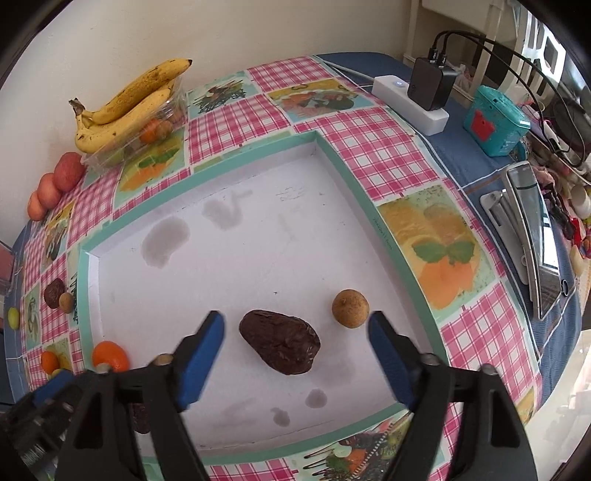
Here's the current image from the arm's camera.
The distance from the camera to the small round brown fruit @ (350,308) is 139 mm.
The distance separating the power strip @ (415,113) and the tray @ (258,259) is roughly 259 mm.
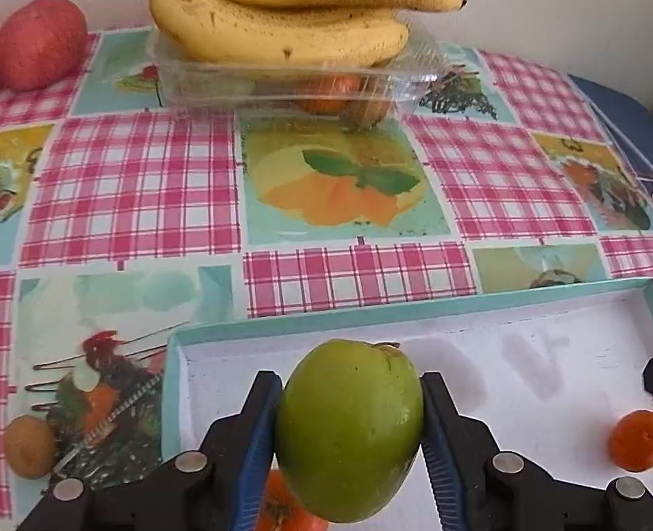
The distance from the camera to the small brown fruit @ (28,446) is 125 mm.
The distance separating the small brown fruit @ (28,446) and the surface at (317,140) is roughly 231 mm.
